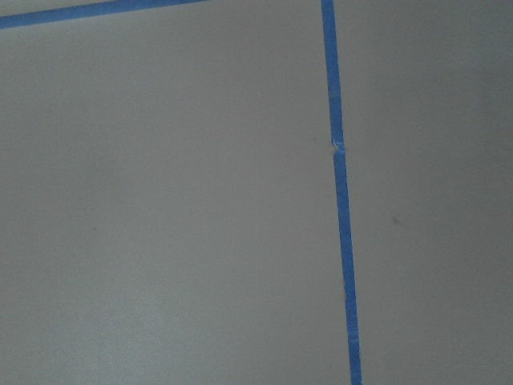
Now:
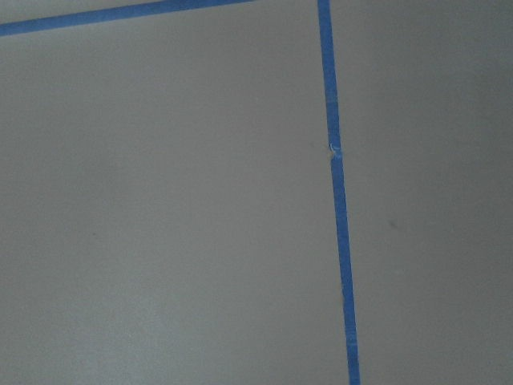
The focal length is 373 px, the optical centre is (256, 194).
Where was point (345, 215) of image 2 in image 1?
[347, 210]
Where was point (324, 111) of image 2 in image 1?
[327, 106]
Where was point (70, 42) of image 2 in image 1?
[70, 35]
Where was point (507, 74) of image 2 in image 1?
[512, 69]
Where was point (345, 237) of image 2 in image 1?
[348, 232]
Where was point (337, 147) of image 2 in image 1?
[340, 142]
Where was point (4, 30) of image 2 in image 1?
[4, 22]
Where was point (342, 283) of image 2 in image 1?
[344, 279]
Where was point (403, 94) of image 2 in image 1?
[407, 89]
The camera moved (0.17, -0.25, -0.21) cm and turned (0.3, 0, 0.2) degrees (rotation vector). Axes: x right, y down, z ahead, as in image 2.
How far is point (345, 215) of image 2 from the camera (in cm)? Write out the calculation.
In image 1: (347, 210)
Lens distortion: small
Without the rotation = (347, 210) rotated by (-0.3, 0, -0.2) degrees = (347, 212)
Parallax in y = 212 − 215 = -3 px, too small to triangulate
Depth ≈ 32.1 cm
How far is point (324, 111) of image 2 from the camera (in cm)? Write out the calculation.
In image 1: (327, 106)
Lens distortion: small
Without the rotation = (327, 106) rotated by (-0.3, 0, -0.2) degrees = (327, 108)
Parallax in x = 327 − 324 = 3 px, too small to triangulate
Depth ≈ 31.2 cm
